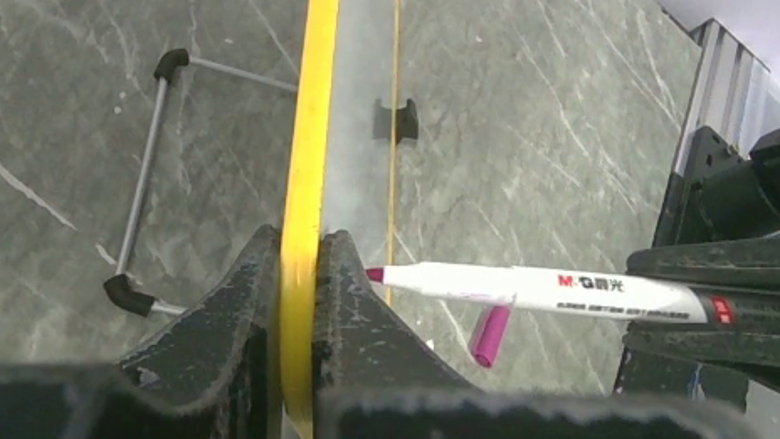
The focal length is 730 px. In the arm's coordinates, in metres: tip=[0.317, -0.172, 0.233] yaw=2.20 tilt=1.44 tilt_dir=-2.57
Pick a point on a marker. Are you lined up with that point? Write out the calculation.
Marker: pixel (584, 293)
Where the gripper would land if it went straight down: (88, 429)
Offset right in the picture ≈ 0.062 m
Offset up in the picture ≈ -0.003 m
Picture right, in the arm's axes = (cos(yaw), sin(yaw)) = (cos(2.20), sin(2.20)) = (-0.589, 0.808)
Picture up, in the arm's axes = (-sin(yaw), cos(yaw)) = (-0.808, -0.589)
Move = offset right * picture right + offset up * picture up = 0.062 * (-0.589, 0.808) + (-0.003) * (-0.808, -0.589) = (-0.034, 0.052) m
New position = tip + move = (0.317, -0.172) + (-0.034, 0.052) = (0.283, -0.120) m
Length of the move = sqrt((-0.034)^2 + 0.052^2) = 0.062 m
Lined up (within 0.02 m)? 0.062 >= 0.02, so no
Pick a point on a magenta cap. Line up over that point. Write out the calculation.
Magenta cap: pixel (490, 327)
Where the gripper would land if it went straight down: (88, 429)
Offset right in the picture ≈ 0.233 m
Offset up in the picture ≈ 0.086 m
Picture right, in the arm's axes = (cos(yaw), sin(yaw)) = (cos(2.20), sin(2.20)) = (-0.589, 0.808)
Picture up, in the arm's axes = (-sin(yaw), cos(yaw)) = (-0.808, -0.589)
Move = offset right * picture right + offset up * picture up = 0.233 * (-0.589, 0.808) + 0.086 * (-0.808, -0.589) = (-0.207, 0.138) m
New position = tip + move = (0.317, -0.172) + (-0.207, 0.138) = (0.110, -0.034) m
Length of the move = sqrt((-0.207)^2 + 0.138^2) = 0.249 m
Lined up before moving (within 0.02 m)? 0.249 >= 0.02, so no
